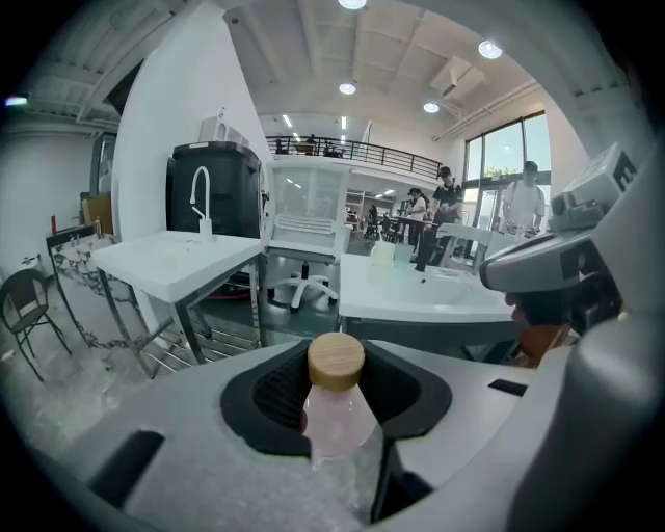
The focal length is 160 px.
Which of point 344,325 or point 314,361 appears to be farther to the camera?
point 344,325

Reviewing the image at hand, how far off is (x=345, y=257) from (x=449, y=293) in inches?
16.48

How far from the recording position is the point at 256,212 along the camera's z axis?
1.036 metres

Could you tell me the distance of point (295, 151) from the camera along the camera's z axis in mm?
5176

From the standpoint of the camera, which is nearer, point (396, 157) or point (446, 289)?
point (446, 289)

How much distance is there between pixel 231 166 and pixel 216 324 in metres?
0.972

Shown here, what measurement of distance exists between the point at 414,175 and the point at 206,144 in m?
6.572

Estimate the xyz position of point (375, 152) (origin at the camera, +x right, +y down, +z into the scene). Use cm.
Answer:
(162.9, -416.9, 513.1)

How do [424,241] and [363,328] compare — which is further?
[424,241]

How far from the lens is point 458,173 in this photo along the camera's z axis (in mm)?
4208

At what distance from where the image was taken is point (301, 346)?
9.5cm

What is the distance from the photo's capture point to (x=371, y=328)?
1.086 ft

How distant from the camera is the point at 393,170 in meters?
5.199

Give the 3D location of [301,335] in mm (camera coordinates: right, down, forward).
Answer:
(-171, 409, 821)

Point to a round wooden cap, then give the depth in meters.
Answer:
(336, 360), 0.087 meters

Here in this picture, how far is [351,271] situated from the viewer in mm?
512

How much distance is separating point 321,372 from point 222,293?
112.7cm

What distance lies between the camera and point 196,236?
633 millimetres
